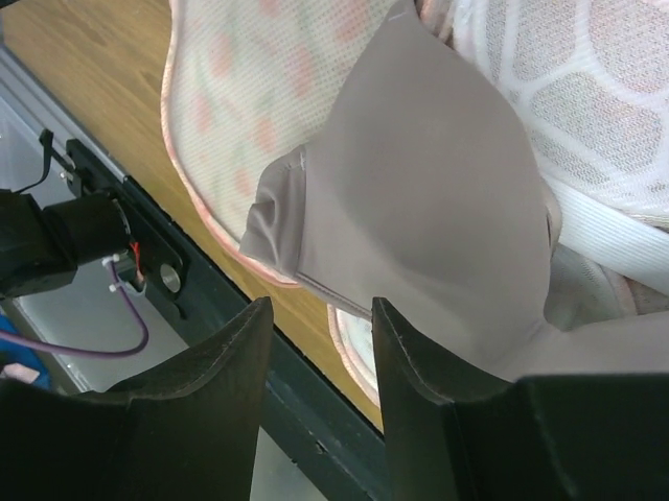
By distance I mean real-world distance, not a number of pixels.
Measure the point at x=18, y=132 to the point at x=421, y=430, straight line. 64 centimetres
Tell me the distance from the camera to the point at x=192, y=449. 7 centimetres
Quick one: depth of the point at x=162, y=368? 8 centimetres
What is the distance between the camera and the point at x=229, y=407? 9 centimetres
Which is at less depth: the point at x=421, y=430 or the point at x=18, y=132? the point at x=421, y=430
